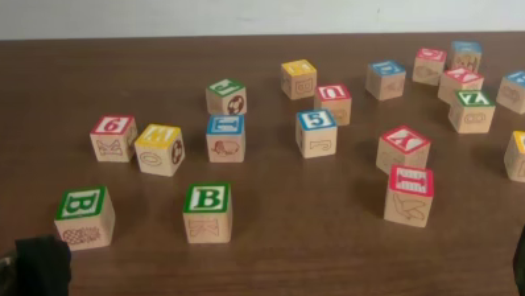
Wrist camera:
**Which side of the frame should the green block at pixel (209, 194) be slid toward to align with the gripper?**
Right.

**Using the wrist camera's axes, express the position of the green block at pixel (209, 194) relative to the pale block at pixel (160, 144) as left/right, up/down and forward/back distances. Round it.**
Right by 5 cm, down by 3 cm, back by 5 cm.

